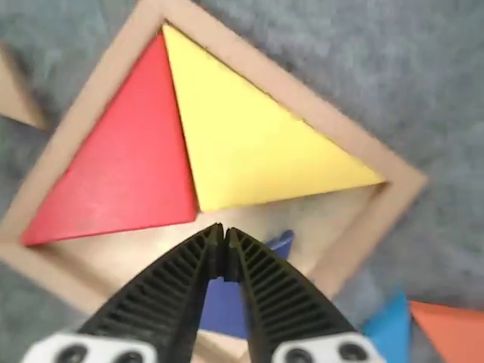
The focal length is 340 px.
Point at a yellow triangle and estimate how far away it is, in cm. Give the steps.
Location: (254, 154)
Endpoints: (199, 206), (274, 101)
Span in the image = √((274 - 199)² + (206 - 101)²) = 129 px
True span ≈ 4.8 cm
Depth = focal length × true span / span in the image = 340 × 4.8 / 129 = 12.7 cm
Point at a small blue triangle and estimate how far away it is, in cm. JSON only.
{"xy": [387, 329], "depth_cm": 14.3}
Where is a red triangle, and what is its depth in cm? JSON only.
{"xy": [126, 181], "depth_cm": 13.0}
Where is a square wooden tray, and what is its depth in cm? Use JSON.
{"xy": [338, 226], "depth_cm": 14.1}
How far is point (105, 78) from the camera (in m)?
0.124
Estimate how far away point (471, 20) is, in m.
0.128
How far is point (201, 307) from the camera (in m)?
0.110
